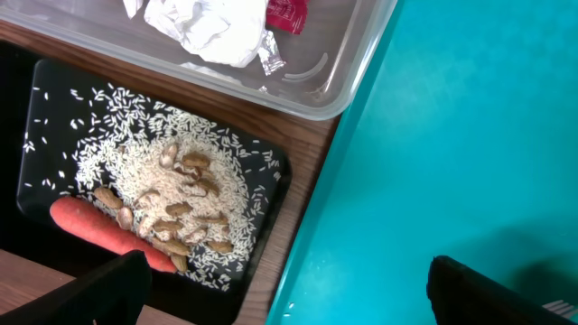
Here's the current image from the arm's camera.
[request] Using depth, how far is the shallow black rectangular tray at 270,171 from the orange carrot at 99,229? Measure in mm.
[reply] Roughly 176 millimetres in a straight line.
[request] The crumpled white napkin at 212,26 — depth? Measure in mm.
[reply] Around 199 millimetres.
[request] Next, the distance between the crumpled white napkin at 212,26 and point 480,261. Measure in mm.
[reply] They're about 306 millimetres apart.
